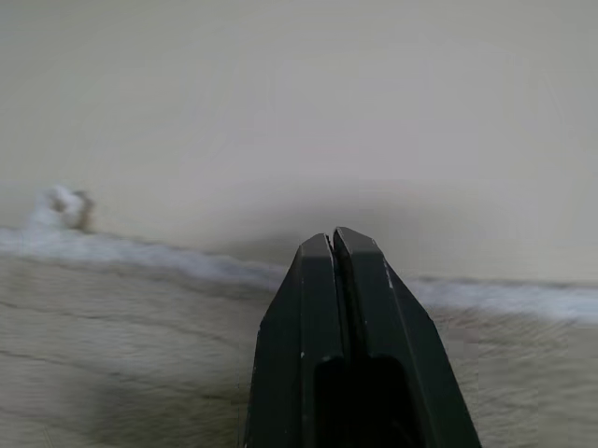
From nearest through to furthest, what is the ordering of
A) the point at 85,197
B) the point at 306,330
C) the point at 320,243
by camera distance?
the point at 306,330, the point at 320,243, the point at 85,197

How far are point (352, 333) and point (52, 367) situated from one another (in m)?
0.085

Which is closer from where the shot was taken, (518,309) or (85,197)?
(518,309)

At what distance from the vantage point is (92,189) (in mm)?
130

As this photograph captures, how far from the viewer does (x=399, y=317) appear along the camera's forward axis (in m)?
0.063

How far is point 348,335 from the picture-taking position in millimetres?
67

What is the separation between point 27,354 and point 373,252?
0.098m

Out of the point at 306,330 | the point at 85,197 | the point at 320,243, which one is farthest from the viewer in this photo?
the point at 85,197

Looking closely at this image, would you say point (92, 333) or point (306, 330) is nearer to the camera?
point (306, 330)

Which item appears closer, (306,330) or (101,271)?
(306,330)

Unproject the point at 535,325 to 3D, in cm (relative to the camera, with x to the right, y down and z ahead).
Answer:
(5.9, 2.5, 9.0)

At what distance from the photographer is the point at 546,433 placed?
8.0 cm

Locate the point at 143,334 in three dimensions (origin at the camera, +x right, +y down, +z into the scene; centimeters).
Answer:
(-4.2, 3.0, 10.0)

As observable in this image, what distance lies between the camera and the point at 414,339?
6.1 cm

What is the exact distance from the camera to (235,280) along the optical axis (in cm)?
10.2

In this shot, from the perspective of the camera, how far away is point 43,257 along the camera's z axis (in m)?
0.110

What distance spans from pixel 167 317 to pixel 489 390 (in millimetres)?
83

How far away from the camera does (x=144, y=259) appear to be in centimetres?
10.7

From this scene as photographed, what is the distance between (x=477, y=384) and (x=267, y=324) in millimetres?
56

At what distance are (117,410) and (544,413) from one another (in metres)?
0.101

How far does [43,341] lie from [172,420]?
0.147 feet

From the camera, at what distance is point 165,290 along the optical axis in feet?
0.343

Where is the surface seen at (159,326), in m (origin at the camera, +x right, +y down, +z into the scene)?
(-0.038, 0.028, 0.101)
